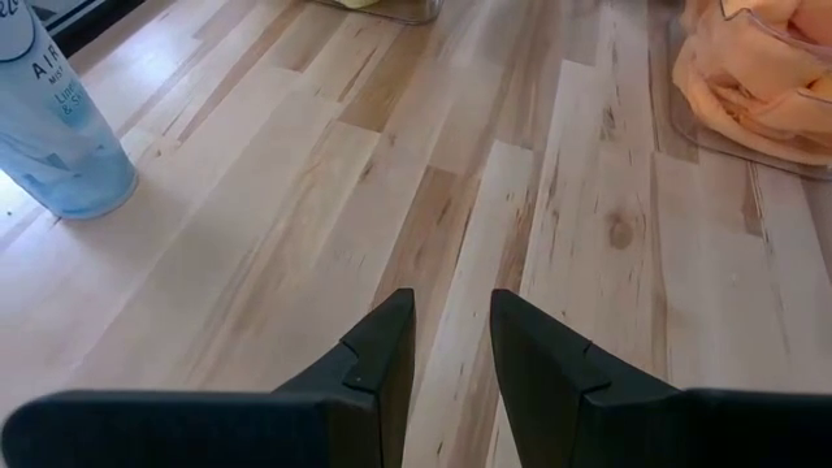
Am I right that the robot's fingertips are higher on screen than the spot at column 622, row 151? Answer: no
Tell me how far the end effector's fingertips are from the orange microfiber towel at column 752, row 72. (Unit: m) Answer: 0.372 meters
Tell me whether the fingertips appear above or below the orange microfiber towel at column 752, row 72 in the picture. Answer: below
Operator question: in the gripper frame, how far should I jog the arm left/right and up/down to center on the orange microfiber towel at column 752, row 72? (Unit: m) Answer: 0.255 meters to the right, then 0.066 meters up
